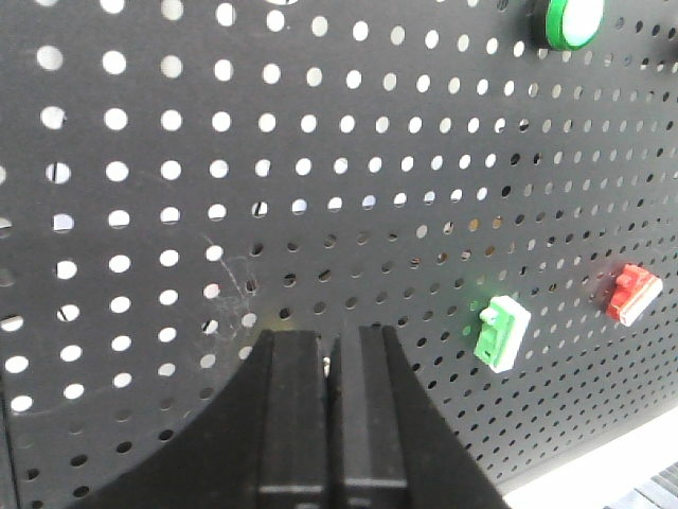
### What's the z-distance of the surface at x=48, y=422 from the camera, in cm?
18.6

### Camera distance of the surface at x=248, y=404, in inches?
3.2

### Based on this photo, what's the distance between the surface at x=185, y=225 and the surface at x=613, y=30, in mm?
221

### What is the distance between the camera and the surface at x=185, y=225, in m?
0.182

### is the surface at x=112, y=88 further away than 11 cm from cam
yep

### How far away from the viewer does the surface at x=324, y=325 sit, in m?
0.231

